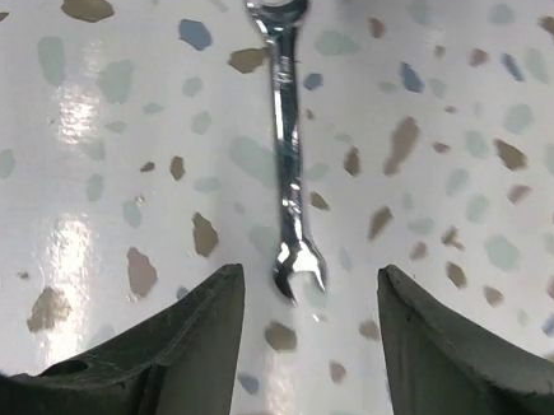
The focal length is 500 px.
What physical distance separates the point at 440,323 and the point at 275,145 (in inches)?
5.81

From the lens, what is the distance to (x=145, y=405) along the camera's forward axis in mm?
66

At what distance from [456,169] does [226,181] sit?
4.45 inches

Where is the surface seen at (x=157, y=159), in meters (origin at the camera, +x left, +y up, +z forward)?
(0.051, 0.021, 0.221)

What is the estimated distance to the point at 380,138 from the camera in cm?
23.7

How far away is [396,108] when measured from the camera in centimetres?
24.0

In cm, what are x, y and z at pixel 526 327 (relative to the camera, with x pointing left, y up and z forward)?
(-12.7, -6.1, 24.5)

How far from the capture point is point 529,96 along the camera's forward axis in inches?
9.90

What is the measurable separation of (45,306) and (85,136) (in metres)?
0.07

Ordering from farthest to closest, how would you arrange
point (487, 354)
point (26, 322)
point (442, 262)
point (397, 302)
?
point (442, 262)
point (26, 322)
point (397, 302)
point (487, 354)

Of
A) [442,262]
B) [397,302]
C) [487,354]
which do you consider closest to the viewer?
[487,354]

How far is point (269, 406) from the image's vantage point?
0.730 ft

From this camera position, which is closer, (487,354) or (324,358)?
(487,354)

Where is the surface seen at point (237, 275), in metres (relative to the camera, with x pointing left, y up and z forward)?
(0.011, -0.019, 0.139)

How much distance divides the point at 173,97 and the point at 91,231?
0.07 metres

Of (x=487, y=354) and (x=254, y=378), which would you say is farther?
(x=254, y=378)

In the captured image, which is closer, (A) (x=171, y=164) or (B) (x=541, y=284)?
(A) (x=171, y=164)

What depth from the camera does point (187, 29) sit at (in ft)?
0.74

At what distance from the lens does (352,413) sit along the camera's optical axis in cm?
22.8

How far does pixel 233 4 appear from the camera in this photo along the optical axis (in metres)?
0.23

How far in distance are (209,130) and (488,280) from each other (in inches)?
6.04

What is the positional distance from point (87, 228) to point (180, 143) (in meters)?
0.05

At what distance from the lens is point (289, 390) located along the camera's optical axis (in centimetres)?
22.4
